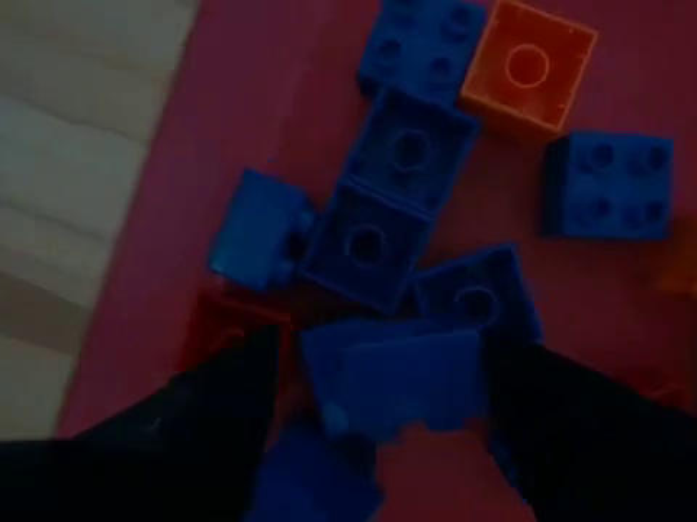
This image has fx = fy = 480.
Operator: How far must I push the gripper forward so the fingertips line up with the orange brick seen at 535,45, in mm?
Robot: 63 mm or so.
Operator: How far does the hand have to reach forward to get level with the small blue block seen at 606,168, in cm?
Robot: That'd be 4.7 cm.
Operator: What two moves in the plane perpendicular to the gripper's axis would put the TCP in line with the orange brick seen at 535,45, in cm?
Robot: Move 4.9 cm to the right and 6.8 cm up.
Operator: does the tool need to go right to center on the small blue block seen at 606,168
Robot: Yes.
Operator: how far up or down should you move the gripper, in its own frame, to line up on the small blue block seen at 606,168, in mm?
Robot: It's 32 mm up in the gripper's frame.
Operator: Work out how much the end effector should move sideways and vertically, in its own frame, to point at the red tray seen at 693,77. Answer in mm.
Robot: In the gripper frame, pointing the fingers straight at the red tray seen at 693,77 calls for a shift of 109 mm to the right and 59 mm up.
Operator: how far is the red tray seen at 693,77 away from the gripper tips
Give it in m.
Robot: Looks like 0.146 m.
